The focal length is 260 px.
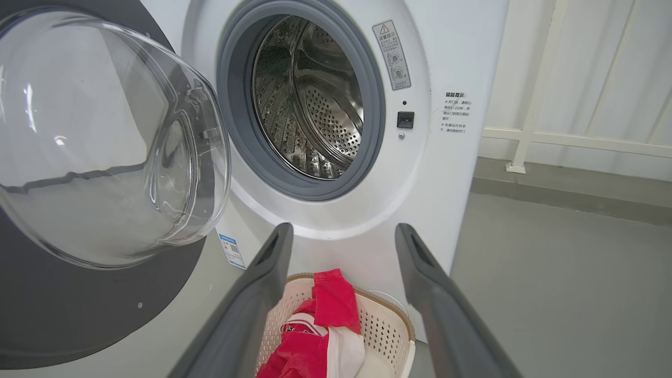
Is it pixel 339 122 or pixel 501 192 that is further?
pixel 501 192

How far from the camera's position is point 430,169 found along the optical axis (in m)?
0.358

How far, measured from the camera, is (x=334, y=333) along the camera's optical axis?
1.586ft

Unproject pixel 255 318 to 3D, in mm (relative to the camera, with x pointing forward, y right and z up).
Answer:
(71, -21, -30)

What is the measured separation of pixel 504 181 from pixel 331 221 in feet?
2.960

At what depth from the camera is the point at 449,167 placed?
0.343 meters

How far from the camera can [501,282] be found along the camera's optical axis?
0.702 m

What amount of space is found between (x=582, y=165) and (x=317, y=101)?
120.7cm

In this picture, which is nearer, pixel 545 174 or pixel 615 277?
pixel 615 277

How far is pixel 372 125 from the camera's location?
383 mm

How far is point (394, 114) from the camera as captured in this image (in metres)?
0.367

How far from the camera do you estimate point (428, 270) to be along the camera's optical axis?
0.078 metres

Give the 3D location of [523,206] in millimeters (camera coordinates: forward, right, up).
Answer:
(1030, 780, 15)

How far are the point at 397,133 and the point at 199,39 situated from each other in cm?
40.2

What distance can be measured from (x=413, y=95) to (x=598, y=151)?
4.139ft

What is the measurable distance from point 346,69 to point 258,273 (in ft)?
2.463

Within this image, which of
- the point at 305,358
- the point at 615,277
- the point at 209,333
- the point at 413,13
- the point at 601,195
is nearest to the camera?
the point at 209,333

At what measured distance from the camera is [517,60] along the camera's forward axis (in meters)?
1.016

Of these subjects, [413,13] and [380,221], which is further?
[380,221]

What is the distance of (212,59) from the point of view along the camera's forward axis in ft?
1.556

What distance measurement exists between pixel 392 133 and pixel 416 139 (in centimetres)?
3.6

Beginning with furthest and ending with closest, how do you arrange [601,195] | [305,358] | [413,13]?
[601,195] → [305,358] → [413,13]

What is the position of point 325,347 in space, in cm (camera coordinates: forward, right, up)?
(46.1, -1.2, -24.8)
